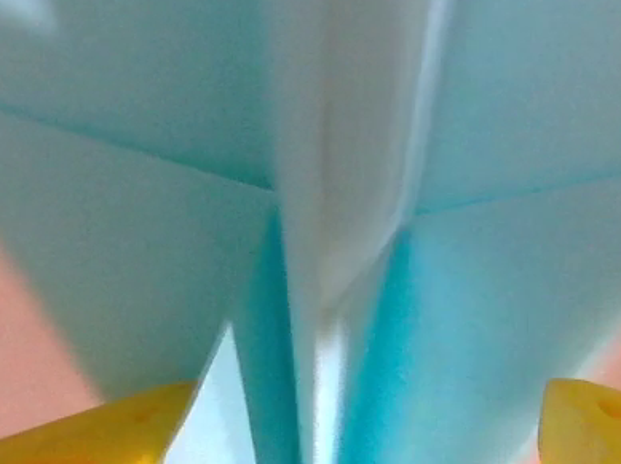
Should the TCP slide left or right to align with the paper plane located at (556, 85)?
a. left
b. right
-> b.
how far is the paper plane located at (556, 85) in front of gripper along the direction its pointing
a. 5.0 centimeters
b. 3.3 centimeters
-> b.
